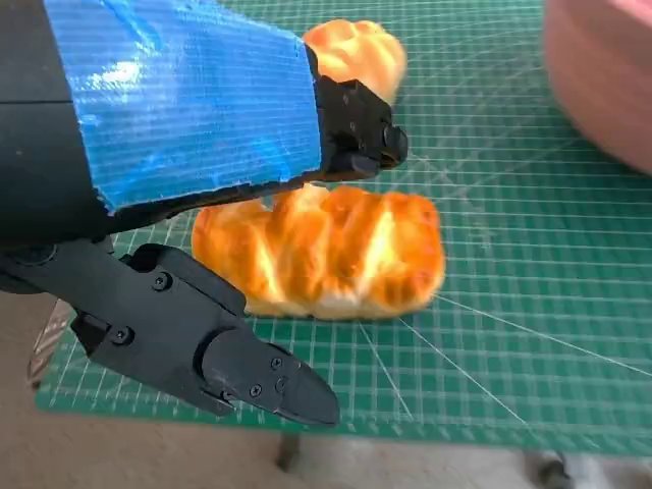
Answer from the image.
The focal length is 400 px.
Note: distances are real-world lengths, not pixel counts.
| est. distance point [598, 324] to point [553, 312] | 1.9 centimeters. |
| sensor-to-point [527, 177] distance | 22.0 centimeters. |
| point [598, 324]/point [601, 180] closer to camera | Point [598, 324]. |
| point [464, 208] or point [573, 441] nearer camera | Point [573, 441]. |
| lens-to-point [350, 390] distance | 16.9 centimeters. |
